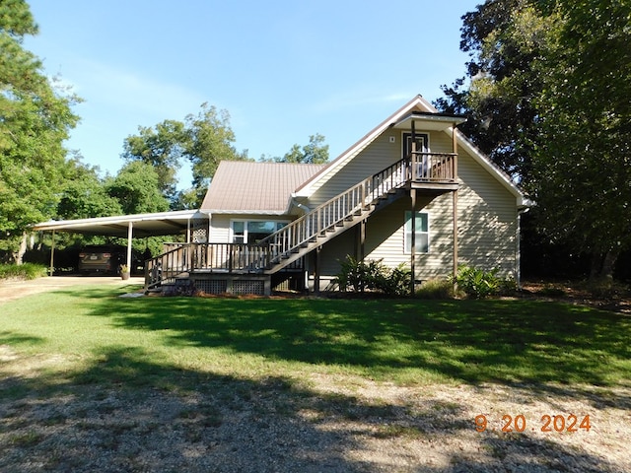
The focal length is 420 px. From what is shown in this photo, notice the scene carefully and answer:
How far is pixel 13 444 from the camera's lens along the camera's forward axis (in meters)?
3.12

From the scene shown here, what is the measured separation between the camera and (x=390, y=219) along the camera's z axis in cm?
1578

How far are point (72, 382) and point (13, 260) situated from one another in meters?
25.4

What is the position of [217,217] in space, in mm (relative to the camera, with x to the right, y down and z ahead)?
(-3949, -774, 16875)

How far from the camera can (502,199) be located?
16219 mm

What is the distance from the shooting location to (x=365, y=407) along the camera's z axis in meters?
3.98

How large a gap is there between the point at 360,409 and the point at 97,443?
7.24 feet

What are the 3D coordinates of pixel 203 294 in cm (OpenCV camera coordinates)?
(-347, 179, 1302)

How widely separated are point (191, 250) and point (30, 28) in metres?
16.4

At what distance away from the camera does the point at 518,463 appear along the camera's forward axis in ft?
9.78

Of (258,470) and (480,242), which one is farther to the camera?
(480,242)

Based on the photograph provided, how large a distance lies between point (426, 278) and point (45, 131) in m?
23.1

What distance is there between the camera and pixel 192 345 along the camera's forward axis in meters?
6.36

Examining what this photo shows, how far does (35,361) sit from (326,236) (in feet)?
29.9

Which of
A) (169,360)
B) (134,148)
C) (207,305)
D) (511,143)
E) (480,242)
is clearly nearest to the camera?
(169,360)

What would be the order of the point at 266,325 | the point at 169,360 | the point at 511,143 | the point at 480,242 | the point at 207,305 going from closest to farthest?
1. the point at 169,360
2. the point at 266,325
3. the point at 207,305
4. the point at 480,242
5. the point at 511,143

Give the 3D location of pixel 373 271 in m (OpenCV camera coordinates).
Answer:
(1.85, 1.12, 13.47)

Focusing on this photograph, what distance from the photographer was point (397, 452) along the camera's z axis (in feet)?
10.2

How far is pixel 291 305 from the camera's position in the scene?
1041 centimetres

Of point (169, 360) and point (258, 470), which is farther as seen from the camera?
point (169, 360)

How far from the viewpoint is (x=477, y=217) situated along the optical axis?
52.6 feet

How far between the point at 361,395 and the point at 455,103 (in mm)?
25059

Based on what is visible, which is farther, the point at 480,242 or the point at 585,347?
the point at 480,242
